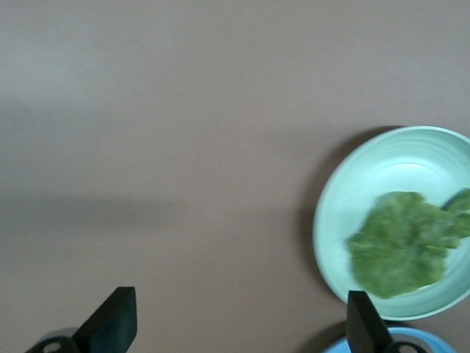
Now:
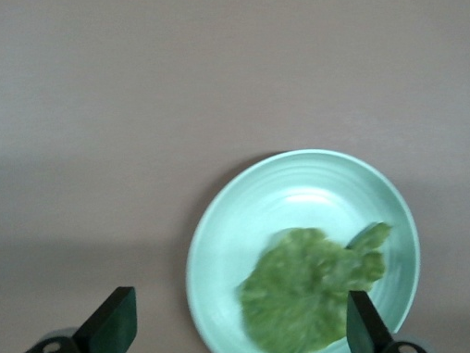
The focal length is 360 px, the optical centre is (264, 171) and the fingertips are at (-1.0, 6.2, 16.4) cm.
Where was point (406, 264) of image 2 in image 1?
out of view
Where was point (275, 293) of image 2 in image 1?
[380, 245]
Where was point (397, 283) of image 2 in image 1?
out of view
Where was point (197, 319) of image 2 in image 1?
[320, 262]
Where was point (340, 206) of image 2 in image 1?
[439, 173]
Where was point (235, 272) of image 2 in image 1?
[346, 227]
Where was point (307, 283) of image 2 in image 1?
[407, 238]
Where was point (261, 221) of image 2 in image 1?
[370, 186]
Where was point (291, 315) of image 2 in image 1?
[393, 263]
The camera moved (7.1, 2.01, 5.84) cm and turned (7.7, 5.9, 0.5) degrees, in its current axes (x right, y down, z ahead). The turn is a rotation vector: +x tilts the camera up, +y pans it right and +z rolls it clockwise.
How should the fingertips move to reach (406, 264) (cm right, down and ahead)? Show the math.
Match in image 1: out of view, so can't triangulate
Depth by eye ≈ 32.0 cm
Right of the camera = (x - centre x) · depth / focal length = (406 - 264) · 32.0 / 360 = 12.6 cm
Down from the camera = (y - centre y) · depth / focal length = (264 - 171) · 32.0 / 360 = 8.3 cm
From the fingertips = (right, down, depth) - fingertips = (12.6, 8.3, 32.0) - (-1.0, 6.2, 16.4) = (13.6, 2.1, 15.6) cm
Between the fingers? no
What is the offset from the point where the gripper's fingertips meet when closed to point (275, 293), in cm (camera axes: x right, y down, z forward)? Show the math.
Match in image 1: (380, 245)
Lens distortion: small
With the camera's turn undone = (380, 245) rotated by (-7.7, -5.9, -0.5) degrees = (345, 293)
Disparity in x = 345 - 275 = 70 px
Pixels from centre = 345 - 264 = 81 px
Depth = (focal length · move right - pixels from centre · move ahead) / disparity = (360 · 7.1 - 81 · 5.84) / 70 = (2556 - 473.04) / 70 = 2082.96 / 70 = 29.8 cm
Right of the camera = (x - centre x) · depth / focal length = (275 - 264) · 29.8 / 360 = 0.9 cm
Down from the camera = (y - centre y) · depth / focal length = (293 - 171) · 29.8 / 360 = 10.1 cm
From the fingertips = (right, down, depth) - fingertips = (0.9, 10.1, 29.8) - (-1.0, 6.2, 16.4) = (1.9, 3.9, 13.4) cm
Between the fingers? no
